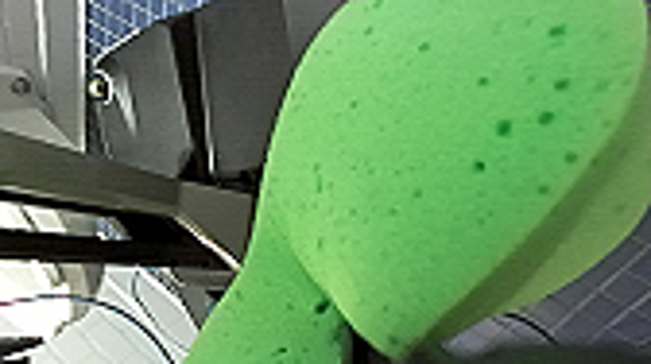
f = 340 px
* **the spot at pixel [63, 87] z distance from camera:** 1042 mm
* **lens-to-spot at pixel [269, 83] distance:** 438 mm
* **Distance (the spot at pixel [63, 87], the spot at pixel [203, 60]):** 829 mm
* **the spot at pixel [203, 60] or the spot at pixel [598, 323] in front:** the spot at pixel [203, 60]
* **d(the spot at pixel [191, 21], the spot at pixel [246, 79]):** 135 mm
